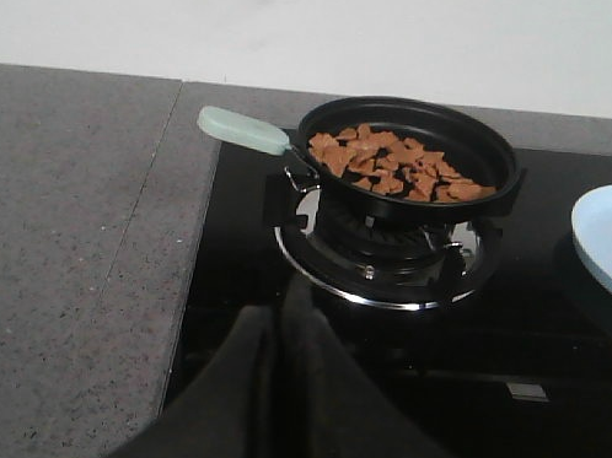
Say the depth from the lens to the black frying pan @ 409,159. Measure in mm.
467 millimetres
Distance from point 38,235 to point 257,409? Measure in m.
0.430 metres
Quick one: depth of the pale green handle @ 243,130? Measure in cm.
39.1 centimetres
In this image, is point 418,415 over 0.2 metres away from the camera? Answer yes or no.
yes
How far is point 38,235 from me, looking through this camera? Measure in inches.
18.3 inches
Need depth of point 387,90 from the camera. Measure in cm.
71.7 centimetres
